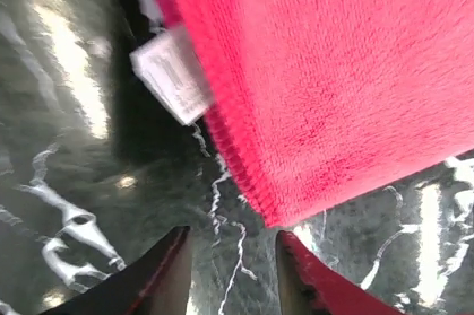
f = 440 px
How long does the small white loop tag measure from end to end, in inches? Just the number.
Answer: 1.0
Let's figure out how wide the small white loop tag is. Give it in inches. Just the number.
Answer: 0.6
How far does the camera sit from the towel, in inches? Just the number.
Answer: 5.1
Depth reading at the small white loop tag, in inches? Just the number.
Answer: 4.8
